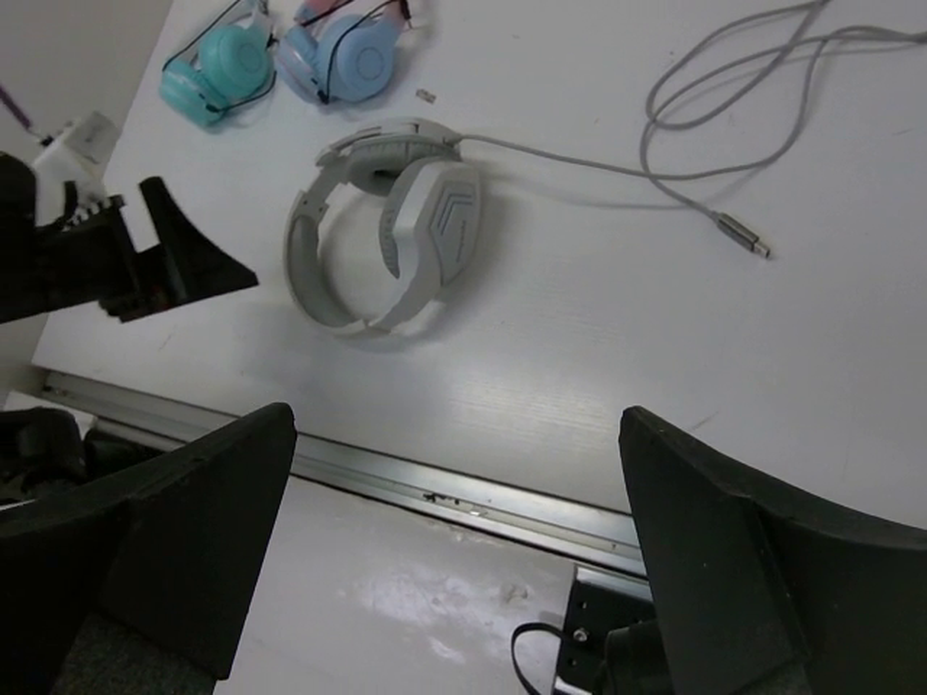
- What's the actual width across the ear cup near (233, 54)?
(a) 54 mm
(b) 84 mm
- (b) 84 mm
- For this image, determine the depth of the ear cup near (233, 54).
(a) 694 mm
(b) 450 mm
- (a) 694 mm
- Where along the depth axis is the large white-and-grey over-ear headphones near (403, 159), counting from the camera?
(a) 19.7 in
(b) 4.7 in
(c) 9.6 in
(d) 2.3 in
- (a) 19.7 in
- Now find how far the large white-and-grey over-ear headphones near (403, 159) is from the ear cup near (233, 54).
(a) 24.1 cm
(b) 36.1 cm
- (b) 36.1 cm
